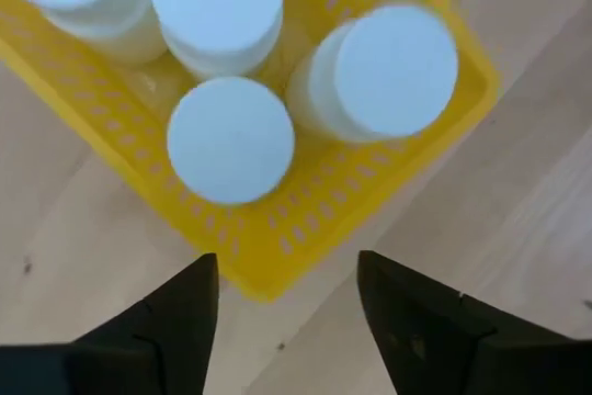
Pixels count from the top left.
1. Please check if one of the small white cylindrical pill bottles's width goes beyond 6 centimeters.
No
2. Depth estimate for the small white cylindrical pill bottles, please. Measure in centimeters. Answer in a sentence.
That's 10.5 centimeters.
